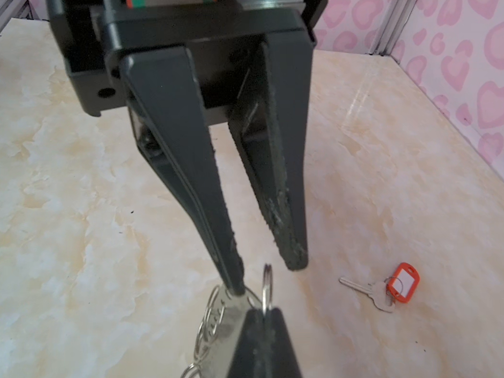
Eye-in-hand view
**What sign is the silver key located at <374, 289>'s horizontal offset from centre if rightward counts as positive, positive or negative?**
positive

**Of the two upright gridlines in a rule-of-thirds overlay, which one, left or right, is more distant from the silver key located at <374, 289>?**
left

